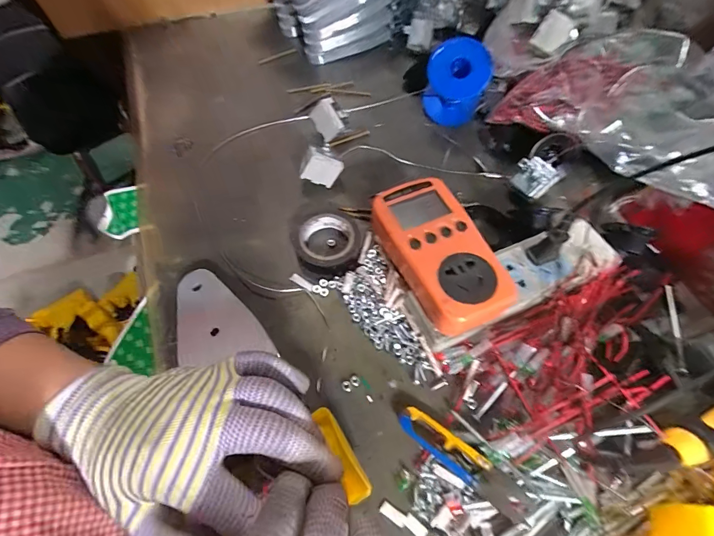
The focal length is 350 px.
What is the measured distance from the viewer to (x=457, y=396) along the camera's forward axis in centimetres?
27.7

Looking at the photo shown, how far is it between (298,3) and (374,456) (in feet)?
1.733

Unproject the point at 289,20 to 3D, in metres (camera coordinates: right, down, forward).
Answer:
(-0.096, -0.353, 0.499)

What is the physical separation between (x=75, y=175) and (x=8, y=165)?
30.7cm

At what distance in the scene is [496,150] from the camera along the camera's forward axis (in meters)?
0.401

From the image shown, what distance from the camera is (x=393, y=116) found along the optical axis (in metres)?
0.431

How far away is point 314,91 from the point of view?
46.0cm

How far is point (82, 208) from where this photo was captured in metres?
1.262

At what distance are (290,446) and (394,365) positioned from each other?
4.74 inches

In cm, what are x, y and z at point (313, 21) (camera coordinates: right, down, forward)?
(-5.6, -31.8, 45.0)

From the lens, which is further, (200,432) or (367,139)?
(367,139)

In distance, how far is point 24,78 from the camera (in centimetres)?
68.7

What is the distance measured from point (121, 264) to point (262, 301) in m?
1.114

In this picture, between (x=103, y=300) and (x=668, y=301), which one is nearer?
(x=668, y=301)

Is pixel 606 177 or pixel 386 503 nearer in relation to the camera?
pixel 386 503

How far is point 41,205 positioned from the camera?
124.4cm

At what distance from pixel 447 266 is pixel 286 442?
158 millimetres

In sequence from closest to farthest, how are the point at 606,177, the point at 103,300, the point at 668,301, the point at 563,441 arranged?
the point at 563,441 → the point at 668,301 → the point at 606,177 → the point at 103,300

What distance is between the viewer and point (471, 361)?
0.279m

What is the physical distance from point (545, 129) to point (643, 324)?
20.8cm

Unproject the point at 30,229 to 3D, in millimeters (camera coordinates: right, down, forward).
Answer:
(-1152, -135, 1230)

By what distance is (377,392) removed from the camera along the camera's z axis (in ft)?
0.918

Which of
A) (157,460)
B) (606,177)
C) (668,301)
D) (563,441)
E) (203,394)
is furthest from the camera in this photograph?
(606,177)
